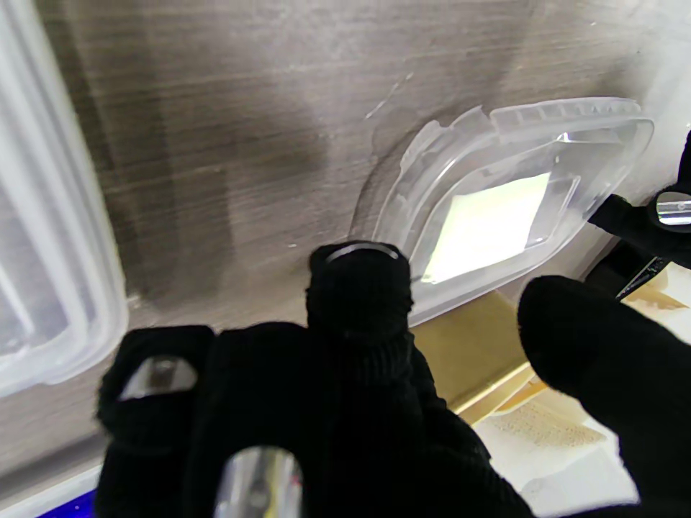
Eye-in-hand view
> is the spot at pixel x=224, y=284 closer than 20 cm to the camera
yes
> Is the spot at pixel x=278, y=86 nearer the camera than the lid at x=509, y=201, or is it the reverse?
spot at pixel x=278, y=86
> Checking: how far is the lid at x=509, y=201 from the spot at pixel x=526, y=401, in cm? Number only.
47.1
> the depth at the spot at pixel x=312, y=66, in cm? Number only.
9.3
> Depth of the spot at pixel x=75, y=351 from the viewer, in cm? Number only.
9.2
